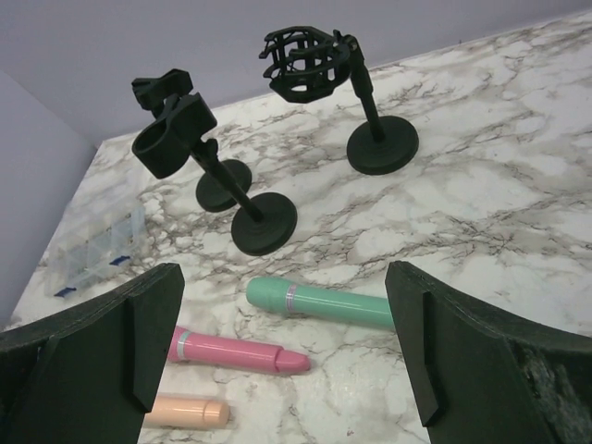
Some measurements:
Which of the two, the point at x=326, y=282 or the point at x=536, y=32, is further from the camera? The point at x=536, y=32.
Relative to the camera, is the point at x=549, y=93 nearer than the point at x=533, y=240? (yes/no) No.
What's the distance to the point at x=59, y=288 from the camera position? 641 mm.
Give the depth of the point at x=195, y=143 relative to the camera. 415 mm.
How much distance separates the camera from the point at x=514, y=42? 577 mm.
